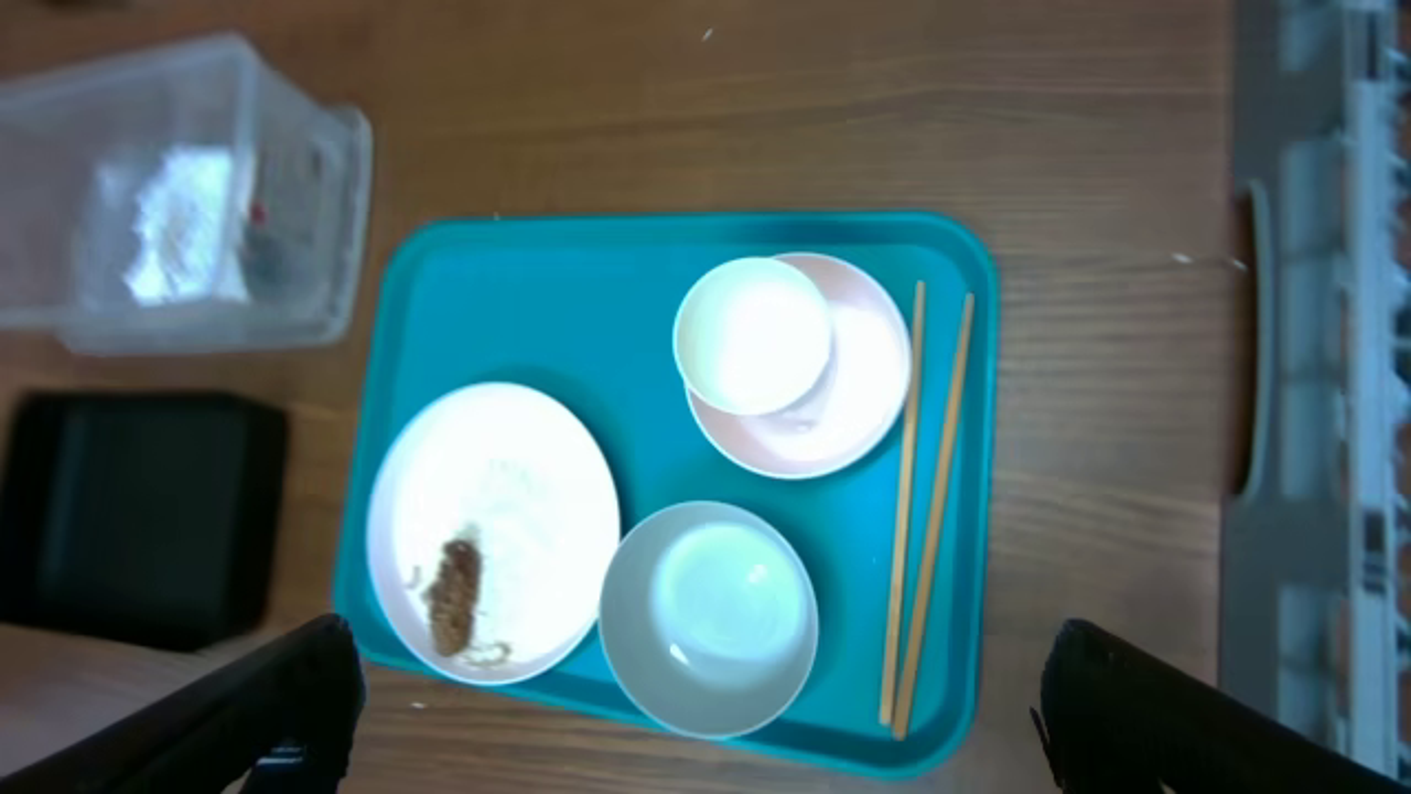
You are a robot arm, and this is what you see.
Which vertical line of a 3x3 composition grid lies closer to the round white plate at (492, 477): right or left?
left
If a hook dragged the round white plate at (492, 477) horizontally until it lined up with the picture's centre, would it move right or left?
right
